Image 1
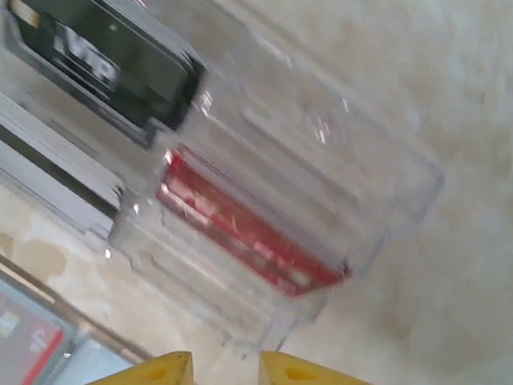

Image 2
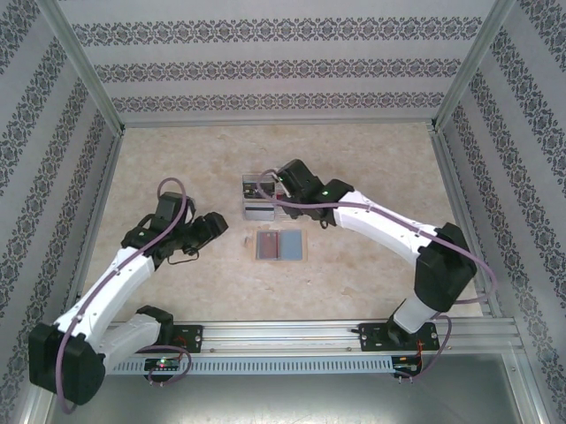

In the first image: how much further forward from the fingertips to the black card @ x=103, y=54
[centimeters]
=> about 12.1 cm
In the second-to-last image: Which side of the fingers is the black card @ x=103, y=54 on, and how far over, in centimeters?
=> left by 5.0 cm
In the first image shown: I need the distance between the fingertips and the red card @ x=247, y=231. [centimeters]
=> about 10.6 cm
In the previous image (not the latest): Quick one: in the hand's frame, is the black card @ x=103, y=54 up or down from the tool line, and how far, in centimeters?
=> up by 5.2 cm
